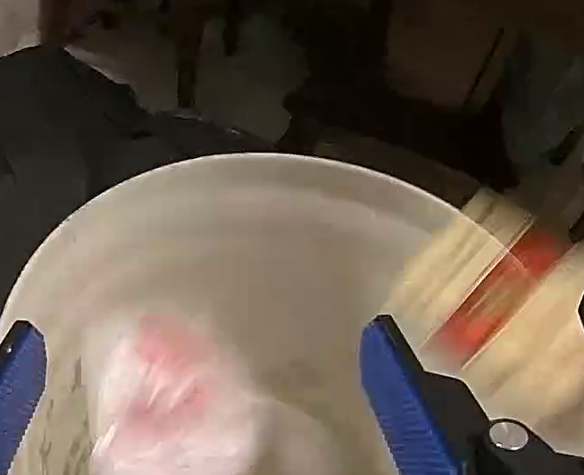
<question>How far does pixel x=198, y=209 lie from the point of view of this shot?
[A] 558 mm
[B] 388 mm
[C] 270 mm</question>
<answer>C</answer>
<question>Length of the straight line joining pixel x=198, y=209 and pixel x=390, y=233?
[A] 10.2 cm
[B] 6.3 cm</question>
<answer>A</answer>
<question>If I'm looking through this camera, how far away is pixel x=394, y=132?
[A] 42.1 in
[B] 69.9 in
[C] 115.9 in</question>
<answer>A</answer>
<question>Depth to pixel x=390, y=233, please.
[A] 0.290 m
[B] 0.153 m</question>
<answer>A</answer>
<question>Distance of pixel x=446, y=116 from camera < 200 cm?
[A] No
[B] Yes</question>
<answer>B</answer>
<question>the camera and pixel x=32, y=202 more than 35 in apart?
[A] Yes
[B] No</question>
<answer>B</answer>
